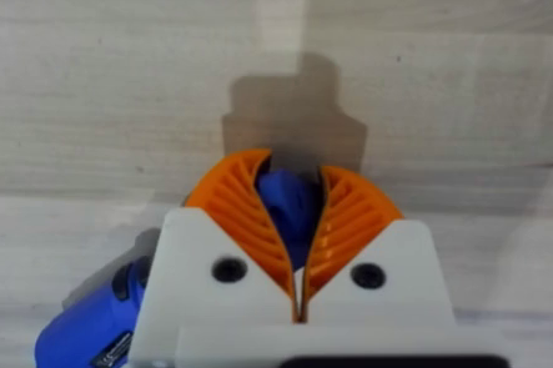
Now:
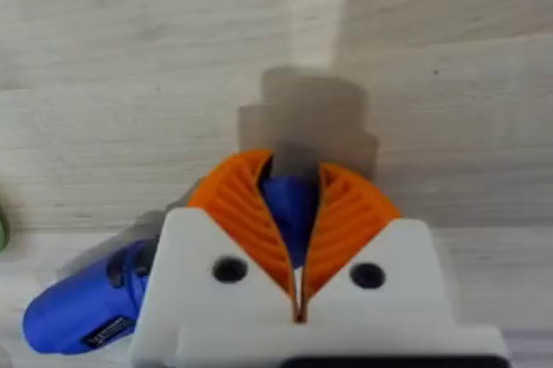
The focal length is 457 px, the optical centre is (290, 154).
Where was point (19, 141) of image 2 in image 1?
out of view
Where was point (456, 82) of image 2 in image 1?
[416, 71]
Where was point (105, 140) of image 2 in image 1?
[27, 93]
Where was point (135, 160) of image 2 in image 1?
[62, 119]
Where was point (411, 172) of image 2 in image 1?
[359, 156]
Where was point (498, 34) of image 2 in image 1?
[463, 28]
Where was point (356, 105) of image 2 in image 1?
[316, 83]
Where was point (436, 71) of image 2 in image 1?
[399, 58]
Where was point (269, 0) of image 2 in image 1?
out of view
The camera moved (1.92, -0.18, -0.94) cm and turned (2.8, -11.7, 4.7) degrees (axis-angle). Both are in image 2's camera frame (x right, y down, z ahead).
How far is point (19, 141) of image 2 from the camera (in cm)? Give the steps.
Match in image 1: out of view, so can't triangulate
Depth by eye ≈ 23.4 cm
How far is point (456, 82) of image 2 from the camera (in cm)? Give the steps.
Match in image 1: (416, 71)
Lens distortion: small
With the camera's turn undone = (416, 71) rotated by (-2.8, 11.7, -4.7) degrees = (515, 73)
Shift in x = 515 - 456 = 59 px
Pixels from centre = 515 - 290 = 225 px
Depth = (focal length * move right - pixels from centre * move ahead) / shift = (457 * 1.92 - 225 * (-0.94)) / 59 = (877.44 - (-211.5)) / 59 = 1088.94 / 59 = 18.5 cm
